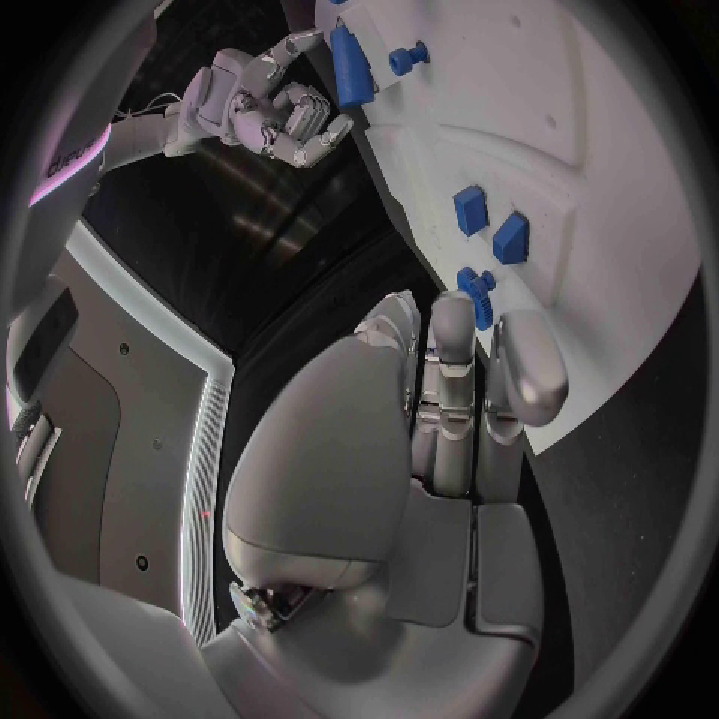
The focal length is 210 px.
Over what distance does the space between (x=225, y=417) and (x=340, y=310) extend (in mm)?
1087

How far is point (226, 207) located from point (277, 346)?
683mm

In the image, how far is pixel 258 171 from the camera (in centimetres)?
72.8

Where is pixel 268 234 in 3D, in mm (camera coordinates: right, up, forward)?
(-483, 550, 943)

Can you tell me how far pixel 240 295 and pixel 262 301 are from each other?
0.15 metres

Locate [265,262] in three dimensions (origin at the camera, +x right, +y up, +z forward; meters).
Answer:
(-0.537, 0.461, 1.044)

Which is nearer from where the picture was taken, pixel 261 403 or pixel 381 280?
pixel 381 280

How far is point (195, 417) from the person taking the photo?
3.673ft

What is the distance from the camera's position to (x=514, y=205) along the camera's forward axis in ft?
0.24

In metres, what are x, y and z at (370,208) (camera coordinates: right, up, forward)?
(0.055, 0.634, 0.933)

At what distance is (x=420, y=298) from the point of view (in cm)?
70.4

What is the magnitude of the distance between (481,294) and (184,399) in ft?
5.27

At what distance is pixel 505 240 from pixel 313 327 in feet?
3.19

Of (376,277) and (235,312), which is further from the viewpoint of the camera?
(235,312)

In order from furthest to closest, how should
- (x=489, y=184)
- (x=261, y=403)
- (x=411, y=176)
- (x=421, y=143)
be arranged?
(x=261, y=403) > (x=411, y=176) > (x=421, y=143) > (x=489, y=184)

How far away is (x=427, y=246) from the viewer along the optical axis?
0.31 meters

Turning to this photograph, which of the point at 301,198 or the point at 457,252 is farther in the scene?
the point at 301,198

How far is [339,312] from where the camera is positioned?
925mm

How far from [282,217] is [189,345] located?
0.99 m

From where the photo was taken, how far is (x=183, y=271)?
94.7cm

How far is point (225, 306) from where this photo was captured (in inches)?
46.33

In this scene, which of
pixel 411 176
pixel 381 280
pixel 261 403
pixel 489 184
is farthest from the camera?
pixel 261 403

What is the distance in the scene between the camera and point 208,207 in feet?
2.51
